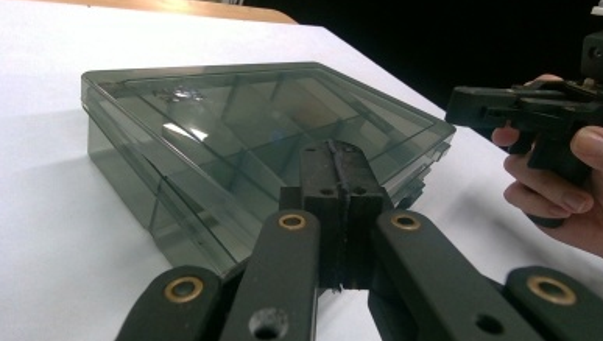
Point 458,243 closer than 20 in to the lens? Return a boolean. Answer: True
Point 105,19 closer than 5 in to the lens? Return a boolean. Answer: False
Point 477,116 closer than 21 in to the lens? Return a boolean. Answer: True
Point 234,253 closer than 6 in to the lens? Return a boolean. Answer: True
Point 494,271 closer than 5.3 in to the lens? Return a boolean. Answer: False
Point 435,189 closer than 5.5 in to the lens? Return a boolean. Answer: False
